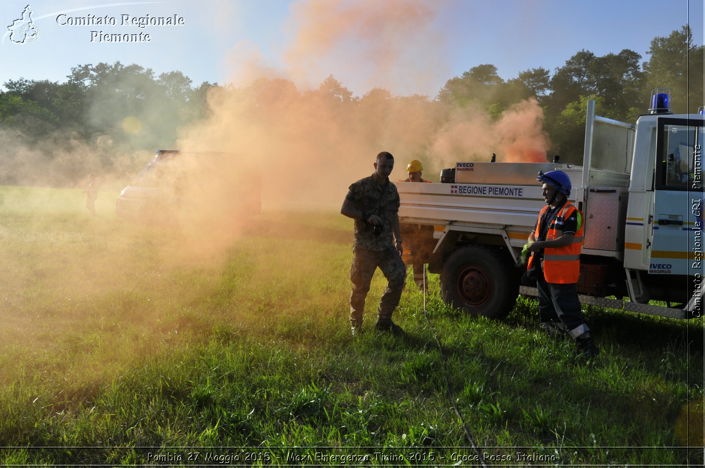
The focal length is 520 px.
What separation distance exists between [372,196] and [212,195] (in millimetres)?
8413

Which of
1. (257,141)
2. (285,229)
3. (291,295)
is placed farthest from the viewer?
(257,141)

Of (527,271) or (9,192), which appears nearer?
(527,271)

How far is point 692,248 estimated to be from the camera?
5.04m

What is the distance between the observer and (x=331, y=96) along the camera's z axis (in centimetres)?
1878

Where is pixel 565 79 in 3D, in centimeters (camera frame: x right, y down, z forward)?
(1455, -1062, 3553)

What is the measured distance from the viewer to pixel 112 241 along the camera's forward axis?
432 inches

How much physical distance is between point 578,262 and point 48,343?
16.8 ft

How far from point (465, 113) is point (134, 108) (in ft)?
83.2

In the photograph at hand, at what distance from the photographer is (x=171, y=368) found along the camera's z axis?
428 cm

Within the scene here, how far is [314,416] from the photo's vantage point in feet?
12.0

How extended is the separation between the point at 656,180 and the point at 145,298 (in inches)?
239

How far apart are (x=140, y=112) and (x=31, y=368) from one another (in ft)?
101

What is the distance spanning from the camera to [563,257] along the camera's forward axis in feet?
16.3

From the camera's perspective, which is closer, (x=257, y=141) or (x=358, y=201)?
(x=358, y=201)

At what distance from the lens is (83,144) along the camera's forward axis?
2378 cm

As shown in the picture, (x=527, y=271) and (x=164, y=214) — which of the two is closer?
(x=527, y=271)

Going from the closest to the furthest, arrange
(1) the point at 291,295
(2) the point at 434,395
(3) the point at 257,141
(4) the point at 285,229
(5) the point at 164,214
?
(2) the point at 434,395 → (1) the point at 291,295 → (5) the point at 164,214 → (4) the point at 285,229 → (3) the point at 257,141

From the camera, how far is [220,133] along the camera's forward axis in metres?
17.7

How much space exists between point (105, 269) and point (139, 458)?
589 cm

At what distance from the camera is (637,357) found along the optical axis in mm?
5043

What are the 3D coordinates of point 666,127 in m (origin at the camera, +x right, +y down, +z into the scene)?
(3.17, -1.07, 5.24)

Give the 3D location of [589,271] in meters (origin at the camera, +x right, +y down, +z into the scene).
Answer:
(2.52, 0.40, 5.50)
